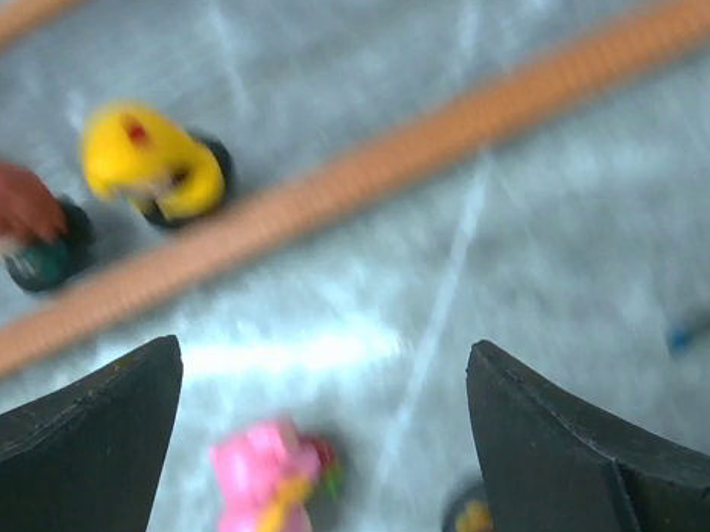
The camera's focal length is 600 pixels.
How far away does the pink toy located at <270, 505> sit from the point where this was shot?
About 20.2 cm.

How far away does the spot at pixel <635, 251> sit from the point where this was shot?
About 23.0 cm.

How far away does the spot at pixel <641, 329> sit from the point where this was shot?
About 22.4 cm.

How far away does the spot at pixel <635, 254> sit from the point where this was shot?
About 23.0 cm.

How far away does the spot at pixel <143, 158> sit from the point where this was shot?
About 20.5 cm.

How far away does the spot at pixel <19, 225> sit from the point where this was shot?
About 23.3 cm.

